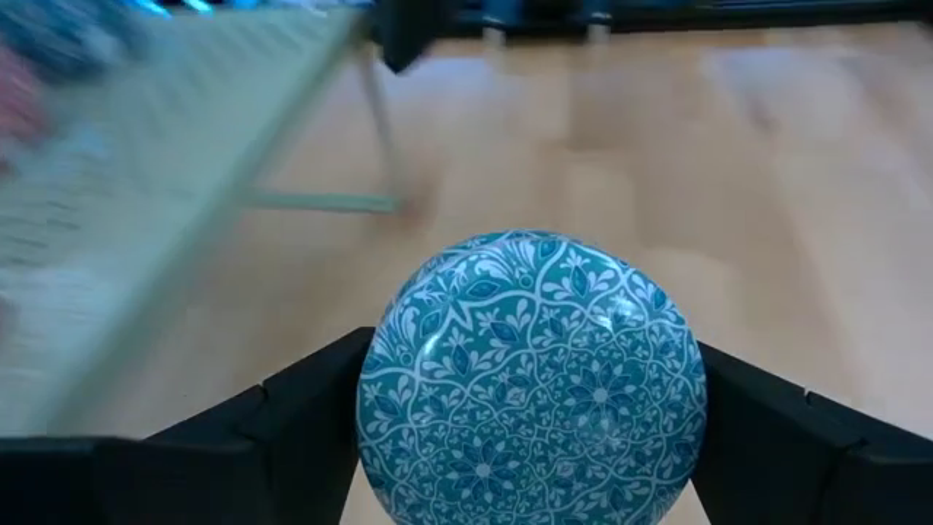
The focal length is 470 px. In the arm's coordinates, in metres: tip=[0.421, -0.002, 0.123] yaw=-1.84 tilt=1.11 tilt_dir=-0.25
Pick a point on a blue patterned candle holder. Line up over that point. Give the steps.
Blue patterned candle holder: pixel (532, 375)
Going straight down, the gripper lands at: (514, 349)
Gap right in the picture ≈ 0.002 m
Gap up in the picture ≈ -0.021 m
Picture right, in the arm's axes = (cos(yaw), sin(yaw)) = (cos(-1.84), sin(-1.84)) = (-0.266, -0.964)
Picture up, in the arm's axes = (-sin(yaw), cos(yaw)) = (0.964, -0.266)
Move = gap right × picture right + gap up × picture up = 0.002 × (-0.266, -0.964) + (-0.021) × (0.964, -0.266) = (-0.021, 0.004) m
Target = tip + move = (0.421, -0.002) + (-0.021, 0.004) = (0.400, 0.002) m
Length of the move = √((-0.021)² + 0.004²) = 0.021 m
Lined up before moving (within 0.02 m)? 0.021 ≥ 0.02, so no
